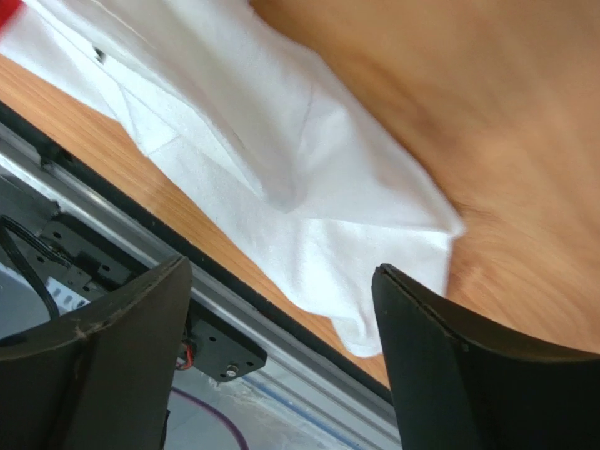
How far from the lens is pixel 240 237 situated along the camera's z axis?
21.2 cm

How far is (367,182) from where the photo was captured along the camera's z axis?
7.22 inches

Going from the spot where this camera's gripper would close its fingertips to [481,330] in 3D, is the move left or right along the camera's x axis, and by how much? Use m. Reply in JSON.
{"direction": "right", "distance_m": 0.045}

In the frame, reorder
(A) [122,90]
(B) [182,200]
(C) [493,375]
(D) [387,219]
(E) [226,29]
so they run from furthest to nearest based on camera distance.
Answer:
(B) [182,200], (D) [387,219], (A) [122,90], (E) [226,29], (C) [493,375]

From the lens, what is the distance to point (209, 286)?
305mm

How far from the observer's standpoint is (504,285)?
0.25 metres

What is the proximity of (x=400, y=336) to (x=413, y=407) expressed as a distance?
1.8 cm

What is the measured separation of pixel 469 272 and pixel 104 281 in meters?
0.26

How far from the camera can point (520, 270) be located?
23.8 cm

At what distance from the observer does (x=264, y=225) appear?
20.9cm

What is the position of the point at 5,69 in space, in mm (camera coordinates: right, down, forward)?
(-160, -84, 208)

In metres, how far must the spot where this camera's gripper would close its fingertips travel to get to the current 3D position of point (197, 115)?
0.07

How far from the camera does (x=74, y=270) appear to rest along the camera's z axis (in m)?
0.30

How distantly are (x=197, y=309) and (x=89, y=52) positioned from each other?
20.3cm

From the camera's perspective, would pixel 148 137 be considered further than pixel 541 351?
Yes

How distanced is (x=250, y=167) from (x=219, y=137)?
0.063 feet

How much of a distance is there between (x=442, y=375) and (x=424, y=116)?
0.14 metres

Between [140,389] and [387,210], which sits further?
[387,210]

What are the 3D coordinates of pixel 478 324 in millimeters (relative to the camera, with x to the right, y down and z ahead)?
(39, 21, 89)

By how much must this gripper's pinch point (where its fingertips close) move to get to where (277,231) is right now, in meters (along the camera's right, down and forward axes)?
(-0.005, -0.013, 0.063)

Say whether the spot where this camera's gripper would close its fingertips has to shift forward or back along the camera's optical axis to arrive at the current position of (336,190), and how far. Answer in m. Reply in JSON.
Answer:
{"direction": "forward", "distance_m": 0.038}

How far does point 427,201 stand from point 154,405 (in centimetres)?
14.8

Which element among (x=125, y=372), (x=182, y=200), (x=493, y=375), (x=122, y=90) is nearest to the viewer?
(x=493, y=375)

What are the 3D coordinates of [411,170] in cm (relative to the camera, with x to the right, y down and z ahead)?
(5.3, -2.6, 19.3)

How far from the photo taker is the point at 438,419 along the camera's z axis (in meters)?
0.09

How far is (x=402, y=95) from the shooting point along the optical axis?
184 millimetres

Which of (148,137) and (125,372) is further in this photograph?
(148,137)
